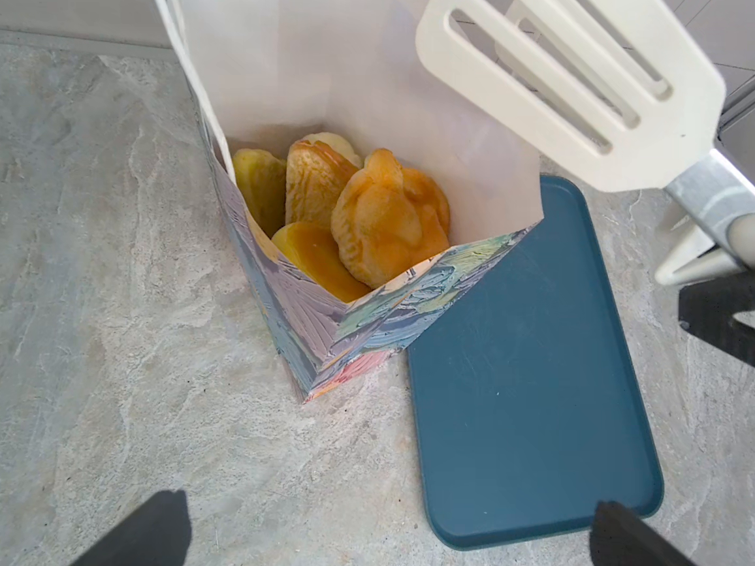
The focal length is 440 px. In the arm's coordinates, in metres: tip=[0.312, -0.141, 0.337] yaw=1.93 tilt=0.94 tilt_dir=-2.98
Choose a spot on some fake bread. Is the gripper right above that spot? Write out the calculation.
Fake bread: at (369, 224)
Spot straight below the gripper: (285, 495)
Offset right in the image ≈ 0.024 m
Offset up in the image ≈ 0.144 m
Image right, in the arm's axes = (cos(yaw), sin(yaw)) = (cos(1.93), sin(1.93)) = (-0.352, 0.936)
Image up, in the arm's axes = (-sin(yaw), cos(yaw)) = (-0.936, -0.352)
Move = offset right · image right + offset up · image up = 0.024 · (-0.352, 0.936) + 0.144 · (-0.936, -0.352) = (-0.143, -0.028) m
Goal = tip + move = (0.312, -0.141) + (-0.143, -0.028) = (0.169, -0.169) m
Distance to move = √((-0.143)² + (-0.028)²) = 0.146 m
Lined up (within 0.02 m)? 0.146 ≥ 0.02, so no
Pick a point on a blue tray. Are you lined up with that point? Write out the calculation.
Blue tray: at (526, 388)
Spot straight below the gripper: (285, 495)
Offset right in the image ≈ 0.242 m
Offset up in the image ≈ 0.093 m
Image right, in the arm's axes = (cos(yaw), sin(yaw)) = (cos(1.93), sin(1.93)) = (-0.352, 0.936)
Image up, in the arm's axes = (-sin(yaw), cos(yaw)) = (-0.936, -0.352)
Move = offset right · image right + offset up · image up = 0.242 · (-0.352, 0.936) + 0.093 · (-0.936, -0.352) = (-0.172, 0.194) m
Goal = tip + move = (0.312, -0.141) + (-0.172, 0.194) = (0.140, 0.053) m
Distance to move = √((-0.172)² + 0.194²) = 0.259 m
Lined up (within 0.02 m)? 0.259 ≥ 0.02, so no
